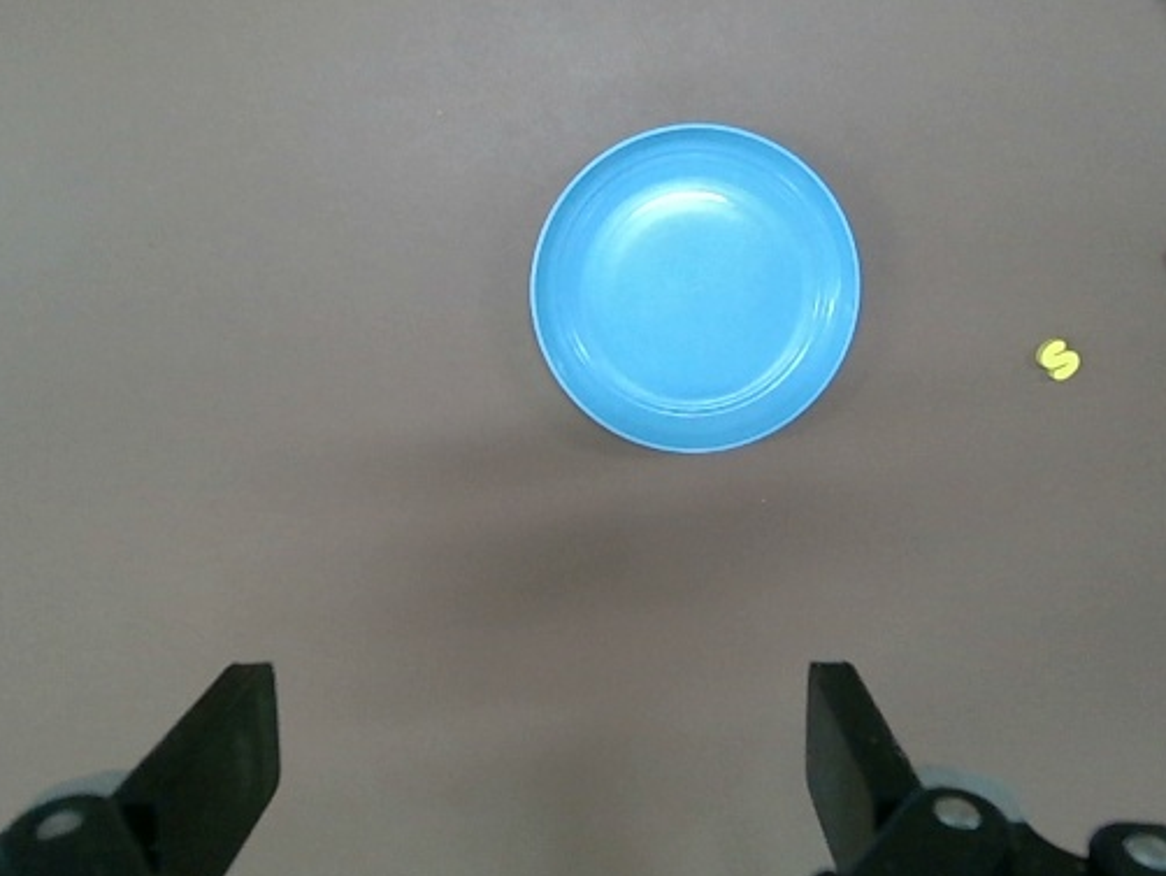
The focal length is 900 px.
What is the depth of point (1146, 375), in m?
0.57
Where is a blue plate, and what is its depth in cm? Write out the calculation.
Location: (695, 263)
Opposite edges: (530, 289), (860, 289)
Apparent size = 860 - 530 = 330 px
True size: about 19.8 cm
Distance = focal length * true size / apparent size = 900 * 19.8 / 330 = 54.0 cm
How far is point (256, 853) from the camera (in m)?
0.62
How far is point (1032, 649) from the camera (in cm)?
59.3
